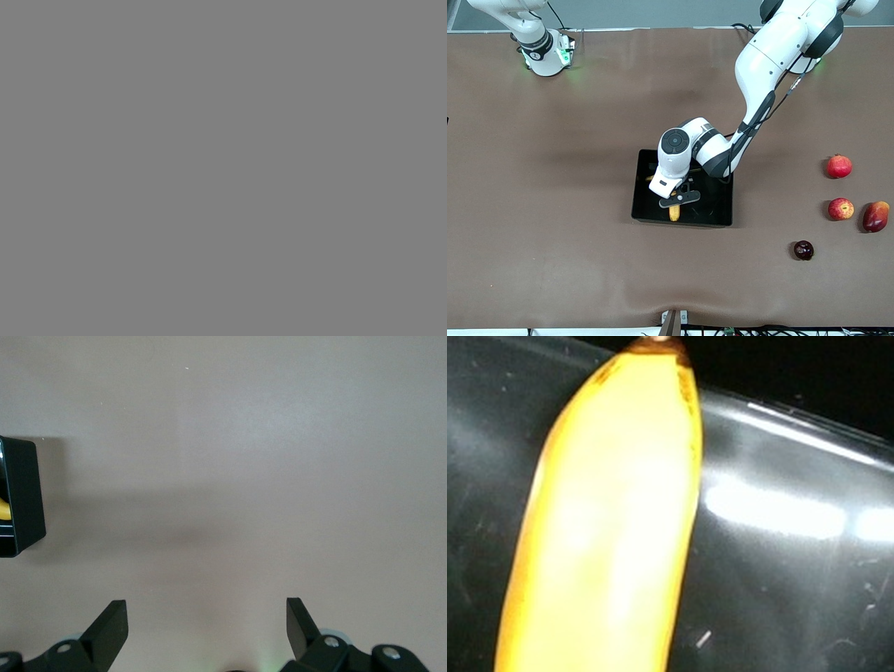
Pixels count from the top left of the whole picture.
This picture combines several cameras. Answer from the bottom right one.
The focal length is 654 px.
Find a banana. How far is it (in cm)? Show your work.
Location: (600, 582)
Opposite edges: (502, 611), (671, 633)
Size in the image = sqrt((671 - 502)^2 + (633 - 611)^2) = 170 px
Real size ≈ 3.5 cm
Distance = focal length * real size / size in the image = 654 * 3.5 / 170 = 13.5 cm
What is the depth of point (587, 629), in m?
0.128
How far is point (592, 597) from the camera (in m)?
0.127
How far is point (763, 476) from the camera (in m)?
0.169
